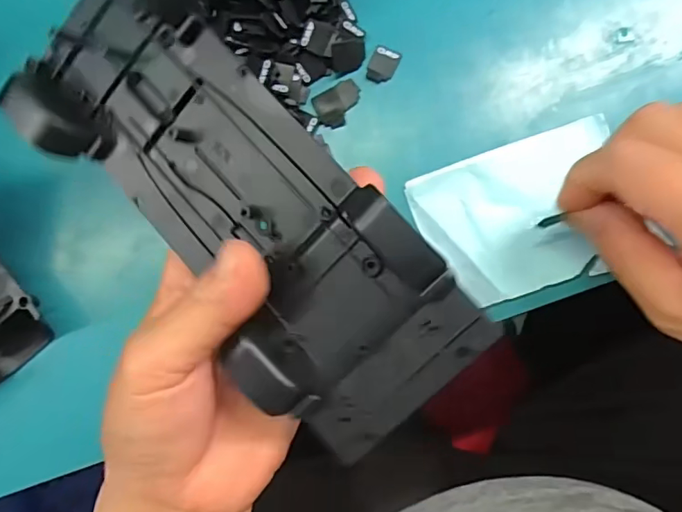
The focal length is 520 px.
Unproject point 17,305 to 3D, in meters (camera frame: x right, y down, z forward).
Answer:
(-0.148, 0.023, 0.237)

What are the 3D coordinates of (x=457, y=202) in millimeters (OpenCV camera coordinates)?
(56, -26, 250)

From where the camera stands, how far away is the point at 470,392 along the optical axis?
484 millimetres

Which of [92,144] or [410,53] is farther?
[410,53]

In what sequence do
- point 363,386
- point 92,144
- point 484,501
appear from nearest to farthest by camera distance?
point 363,386, point 92,144, point 484,501

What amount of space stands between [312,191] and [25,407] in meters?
0.189

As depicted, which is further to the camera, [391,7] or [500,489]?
[500,489]

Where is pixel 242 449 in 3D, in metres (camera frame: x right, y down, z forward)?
(-0.037, 0.073, 0.195)

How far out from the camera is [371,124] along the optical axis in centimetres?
26.1

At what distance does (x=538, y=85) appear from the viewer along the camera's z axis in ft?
0.843

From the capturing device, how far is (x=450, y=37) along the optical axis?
0.264 meters

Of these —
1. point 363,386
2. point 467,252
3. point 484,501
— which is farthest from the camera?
point 484,501

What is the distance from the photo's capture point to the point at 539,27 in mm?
262

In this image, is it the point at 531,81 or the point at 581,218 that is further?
the point at 531,81

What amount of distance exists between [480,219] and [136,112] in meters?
0.157

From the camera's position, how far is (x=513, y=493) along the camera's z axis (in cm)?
32.5

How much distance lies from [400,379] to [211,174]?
10.0 centimetres

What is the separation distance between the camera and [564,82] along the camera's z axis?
25.6cm

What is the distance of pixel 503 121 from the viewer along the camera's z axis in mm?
257

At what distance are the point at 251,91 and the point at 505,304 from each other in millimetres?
148

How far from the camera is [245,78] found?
0.601 ft

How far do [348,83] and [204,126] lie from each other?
9.8 centimetres

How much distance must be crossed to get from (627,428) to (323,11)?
37.0cm
